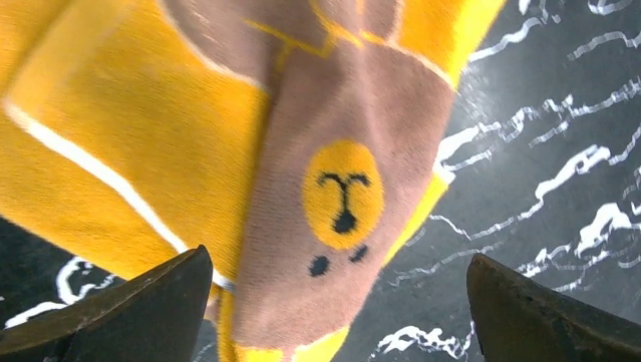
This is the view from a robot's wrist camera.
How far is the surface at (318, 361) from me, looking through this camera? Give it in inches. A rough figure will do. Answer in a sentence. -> The surface at (318, 361) appears at a camera distance of 8 inches.
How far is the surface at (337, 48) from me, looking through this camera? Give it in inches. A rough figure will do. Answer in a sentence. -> The surface at (337, 48) appears at a camera distance of 6 inches.
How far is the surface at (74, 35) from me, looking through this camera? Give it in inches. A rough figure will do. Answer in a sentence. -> The surface at (74, 35) appears at a camera distance of 6 inches.
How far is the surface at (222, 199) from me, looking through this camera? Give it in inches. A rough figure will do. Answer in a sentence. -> The surface at (222, 199) appears at a camera distance of 7 inches.
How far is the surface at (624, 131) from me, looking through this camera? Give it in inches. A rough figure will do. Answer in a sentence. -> The surface at (624, 131) appears at a camera distance of 10 inches.
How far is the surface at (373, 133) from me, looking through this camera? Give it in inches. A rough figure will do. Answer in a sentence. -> The surface at (373, 133) appears at a camera distance of 7 inches.
